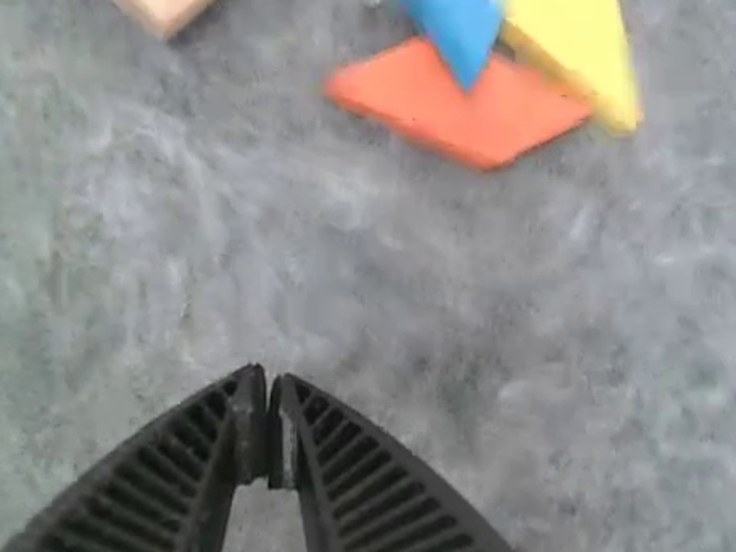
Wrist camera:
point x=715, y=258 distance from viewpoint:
0.220 m
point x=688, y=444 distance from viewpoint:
0.209 m
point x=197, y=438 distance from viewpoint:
0.111 m
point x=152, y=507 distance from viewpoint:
0.093 m
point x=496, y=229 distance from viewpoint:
0.192 m
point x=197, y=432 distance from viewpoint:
0.112 m
